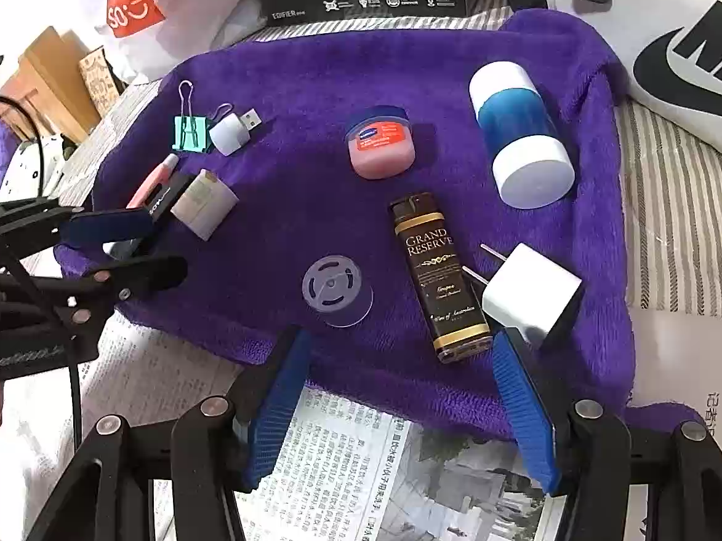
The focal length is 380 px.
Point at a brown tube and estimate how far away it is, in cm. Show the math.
Pixel: (454, 316)
Endpoints: (415, 284), (461, 268)
Span in the image = sqrt((461 - 415)^2 + (284 - 268)^2) = 49 px
True span: about 2.0 cm
Depth = focal length * true span / span in the image = 380 * 2.0 / 49 = 15.5 cm
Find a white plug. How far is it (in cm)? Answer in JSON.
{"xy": [529, 294], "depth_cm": 12.8}
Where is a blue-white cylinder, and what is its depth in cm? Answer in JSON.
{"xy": [533, 169], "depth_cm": 15.0}
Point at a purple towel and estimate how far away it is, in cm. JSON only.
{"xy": [303, 208], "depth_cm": 19.9}
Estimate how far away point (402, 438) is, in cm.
13.7
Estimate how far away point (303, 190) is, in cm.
20.6
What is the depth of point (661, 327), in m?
0.134
